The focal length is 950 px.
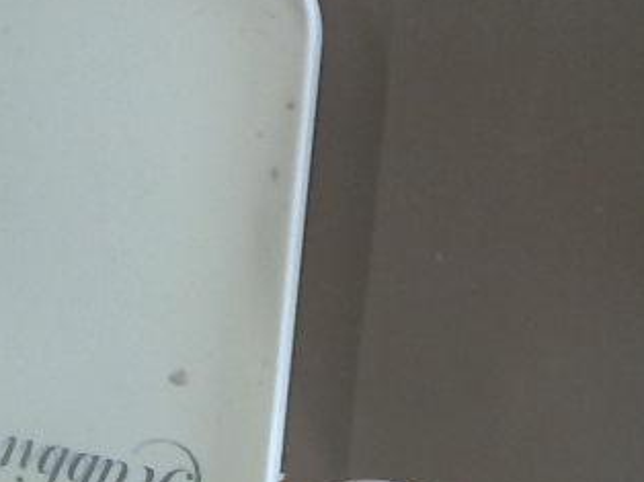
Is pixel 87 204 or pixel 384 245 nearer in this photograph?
pixel 384 245

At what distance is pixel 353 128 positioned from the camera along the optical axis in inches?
10.75

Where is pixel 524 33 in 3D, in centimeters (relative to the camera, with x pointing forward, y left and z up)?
(25.2, -5.4, 5.6)

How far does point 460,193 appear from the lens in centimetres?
26.1

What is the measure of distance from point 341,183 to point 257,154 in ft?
0.091

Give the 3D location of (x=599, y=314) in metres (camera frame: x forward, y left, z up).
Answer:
(0.248, -0.074, -0.020)

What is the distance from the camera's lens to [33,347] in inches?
12.58

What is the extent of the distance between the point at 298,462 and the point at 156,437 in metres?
0.048

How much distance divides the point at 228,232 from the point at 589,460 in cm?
12.4

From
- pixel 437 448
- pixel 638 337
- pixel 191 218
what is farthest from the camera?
pixel 191 218

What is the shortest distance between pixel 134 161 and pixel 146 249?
2.7 centimetres

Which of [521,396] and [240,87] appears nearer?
[521,396]

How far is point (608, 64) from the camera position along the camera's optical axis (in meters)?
0.244

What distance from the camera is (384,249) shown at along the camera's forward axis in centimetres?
27.1

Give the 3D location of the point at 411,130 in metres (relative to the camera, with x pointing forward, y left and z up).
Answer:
(0.266, -0.025, 0.031)

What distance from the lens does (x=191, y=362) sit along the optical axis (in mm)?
297

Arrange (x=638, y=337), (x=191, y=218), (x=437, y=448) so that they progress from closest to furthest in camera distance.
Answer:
(x=638, y=337) < (x=437, y=448) < (x=191, y=218)

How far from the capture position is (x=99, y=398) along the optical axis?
311 mm

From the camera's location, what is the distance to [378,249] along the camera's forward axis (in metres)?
0.272

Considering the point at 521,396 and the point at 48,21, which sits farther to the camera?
the point at 48,21

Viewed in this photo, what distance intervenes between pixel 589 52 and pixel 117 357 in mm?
171

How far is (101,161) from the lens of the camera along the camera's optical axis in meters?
0.306

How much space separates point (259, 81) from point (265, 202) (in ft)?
0.117
